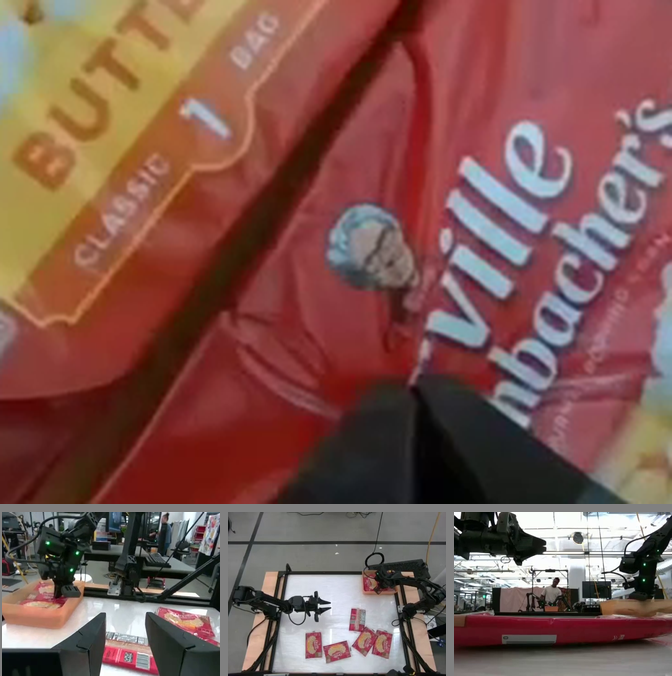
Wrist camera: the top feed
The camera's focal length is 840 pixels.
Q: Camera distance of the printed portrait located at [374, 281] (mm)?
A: It's 108 millimetres away.
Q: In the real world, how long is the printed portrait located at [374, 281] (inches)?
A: around 0.6 inches
